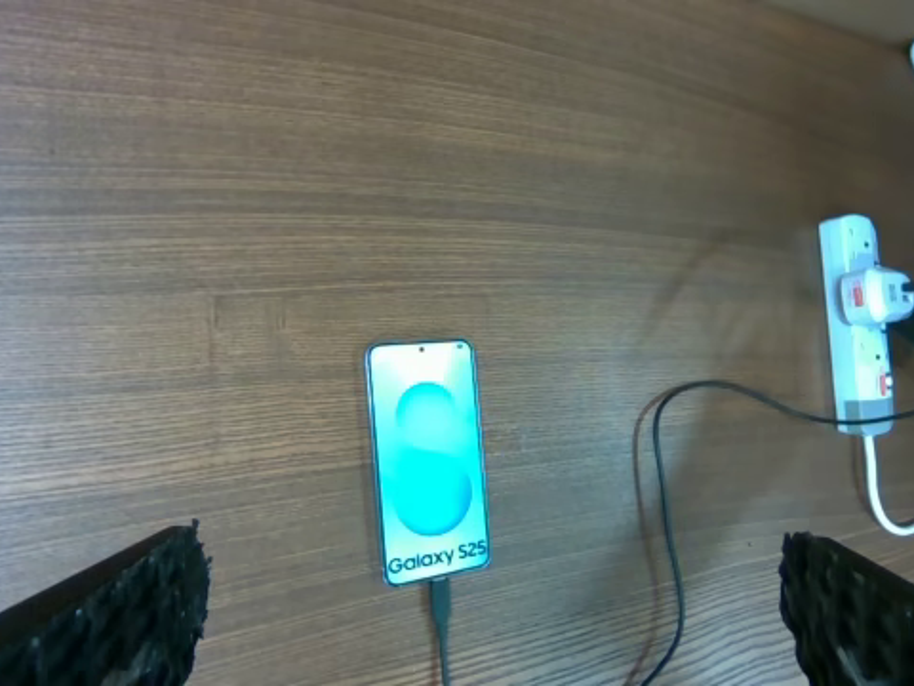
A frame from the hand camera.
### In this image, how far are the gripper's fingertips from the phone at (425,437) (metres)? Answer in JSON.
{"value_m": 0.293}

